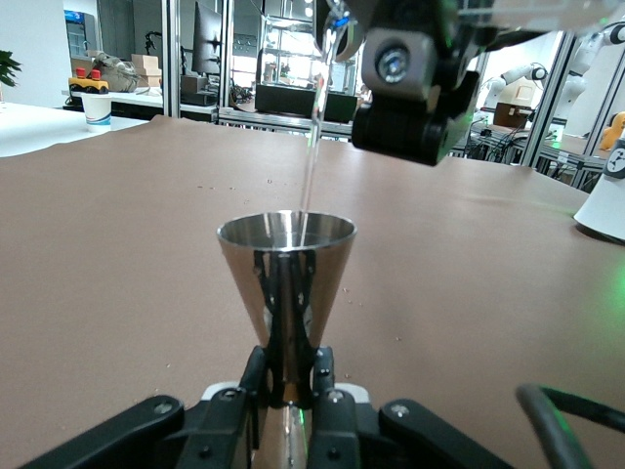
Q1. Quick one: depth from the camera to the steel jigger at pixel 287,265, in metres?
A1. 0.110 metres

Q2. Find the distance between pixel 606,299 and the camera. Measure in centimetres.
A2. 39.7 centimetres

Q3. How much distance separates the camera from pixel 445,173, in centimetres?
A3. 94.8 centimetres

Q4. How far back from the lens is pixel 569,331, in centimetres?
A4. 33.0 centimetres

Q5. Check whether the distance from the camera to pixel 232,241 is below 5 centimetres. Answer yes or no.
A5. No

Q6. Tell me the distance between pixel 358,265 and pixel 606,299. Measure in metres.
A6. 0.265 metres

